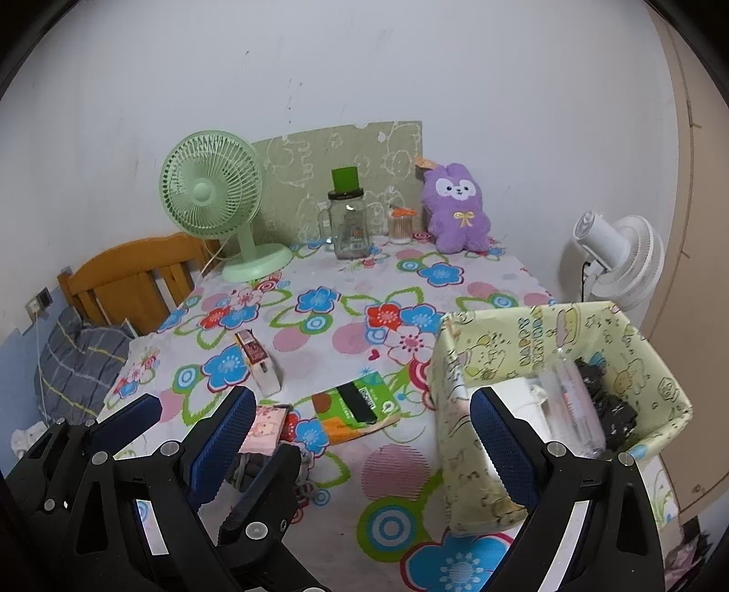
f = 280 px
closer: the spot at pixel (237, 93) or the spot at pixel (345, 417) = the spot at pixel (345, 417)
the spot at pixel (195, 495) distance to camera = 5.6cm
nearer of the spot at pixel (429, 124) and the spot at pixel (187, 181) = the spot at pixel (187, 181)
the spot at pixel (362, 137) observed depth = 55.3cm
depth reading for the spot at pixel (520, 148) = 53.6cm
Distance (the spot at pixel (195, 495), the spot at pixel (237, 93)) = 75.1cm
